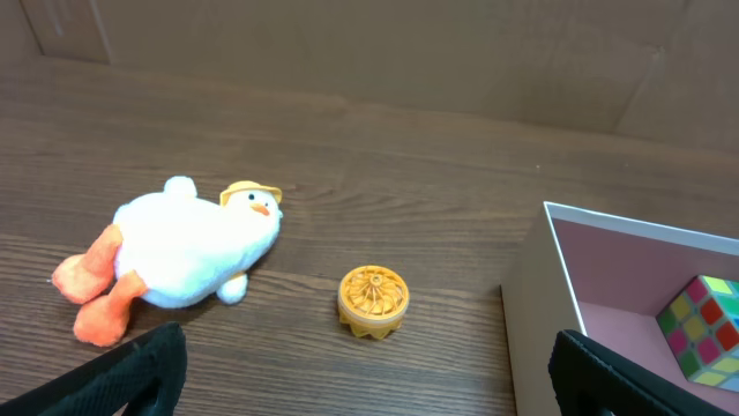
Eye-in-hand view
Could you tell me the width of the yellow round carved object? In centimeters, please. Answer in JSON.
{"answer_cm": 5.0}

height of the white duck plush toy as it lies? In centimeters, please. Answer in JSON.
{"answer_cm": 7.3}

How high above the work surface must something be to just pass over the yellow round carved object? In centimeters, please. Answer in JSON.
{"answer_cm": 2.4}

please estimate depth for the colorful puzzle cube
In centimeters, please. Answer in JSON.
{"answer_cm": 26.8}

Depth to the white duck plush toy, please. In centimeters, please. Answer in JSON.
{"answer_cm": 23.4}

